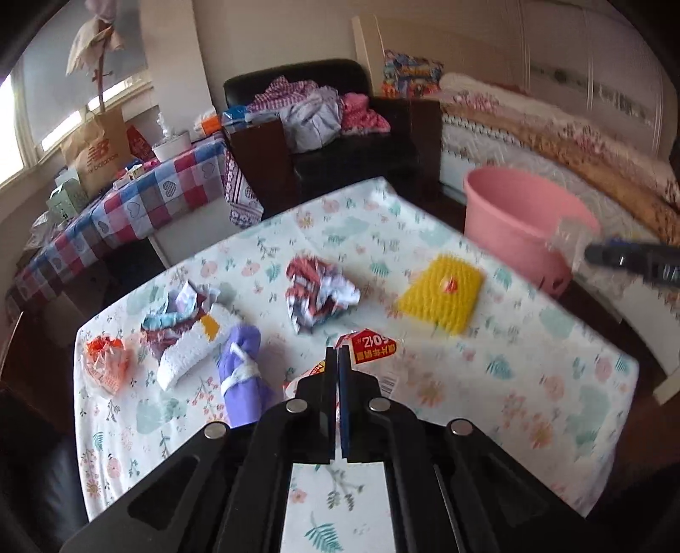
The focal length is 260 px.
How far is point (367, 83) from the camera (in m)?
1.201
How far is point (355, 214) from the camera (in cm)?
33.8
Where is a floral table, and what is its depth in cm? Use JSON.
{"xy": [552, 361], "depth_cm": 15.8}
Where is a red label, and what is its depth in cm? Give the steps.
Pixel: (373, 347)
Edge pixels: (369, 329), (377, 358)
Apparent span = √((377 - 369)² + (358 - 329)²) = 30 px
Real span ≈ 1.6 cm
Distance from the camera = focal length · real span / apparent span = 260 · 1.6 / 30 = 13.9 cm
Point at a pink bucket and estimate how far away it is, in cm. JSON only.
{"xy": [509, 221], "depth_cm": 23.6}
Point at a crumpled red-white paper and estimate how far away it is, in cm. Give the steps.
Pixel: (318, 293)
Edge pixels: (287, 303), (342, 272)
Apparent span = √((342 - 287)² + (303 - 272)²) = 63 px
Real span ≈ 5.2 cm
Distance from the camera = focal length · real span / apparent span = 260 · 5.2 / 63 = 21.5 cm
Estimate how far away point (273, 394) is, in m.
0.184
